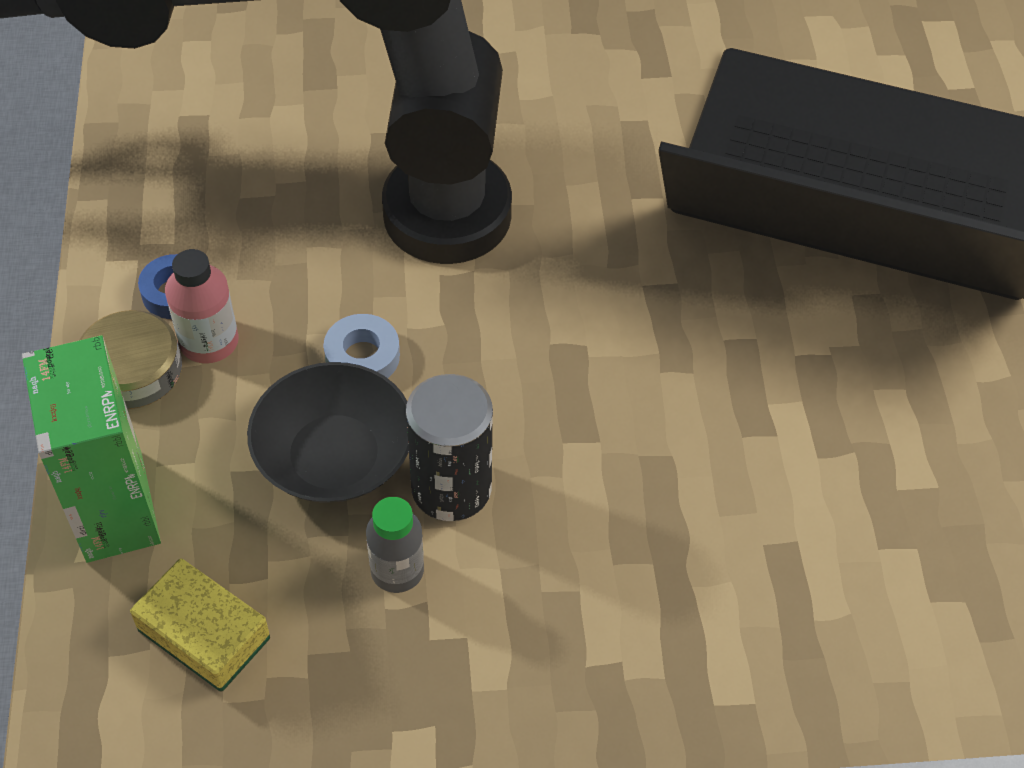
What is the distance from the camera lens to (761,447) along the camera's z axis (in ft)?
4.26

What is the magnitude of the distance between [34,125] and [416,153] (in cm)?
159.5

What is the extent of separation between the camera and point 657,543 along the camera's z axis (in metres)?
1.25

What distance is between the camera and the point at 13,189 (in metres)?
2.60

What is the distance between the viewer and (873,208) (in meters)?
1.23

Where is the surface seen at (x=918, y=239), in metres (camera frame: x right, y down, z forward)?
(0.339, -0.120, 1.283)

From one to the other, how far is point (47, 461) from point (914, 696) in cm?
66.8

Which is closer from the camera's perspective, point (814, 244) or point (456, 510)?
point (456, 510)

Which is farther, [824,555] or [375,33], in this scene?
[375,33]

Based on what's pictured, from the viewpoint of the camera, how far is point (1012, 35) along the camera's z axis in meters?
1.60

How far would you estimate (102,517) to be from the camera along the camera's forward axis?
118.0 cm

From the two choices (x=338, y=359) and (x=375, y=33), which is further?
(x=375, y=33)

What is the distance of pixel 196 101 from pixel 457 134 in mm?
366

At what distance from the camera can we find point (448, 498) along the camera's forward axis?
1.22m

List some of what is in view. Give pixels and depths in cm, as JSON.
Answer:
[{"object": "can", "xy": [140, 354], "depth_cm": 129.9}, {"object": "sponge", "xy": [200, 624], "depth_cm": 115.8}]

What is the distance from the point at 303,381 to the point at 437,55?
29.2cm

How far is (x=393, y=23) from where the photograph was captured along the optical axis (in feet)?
3.88

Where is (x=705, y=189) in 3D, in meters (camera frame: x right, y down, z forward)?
(0.167, -0.167, 1.325)
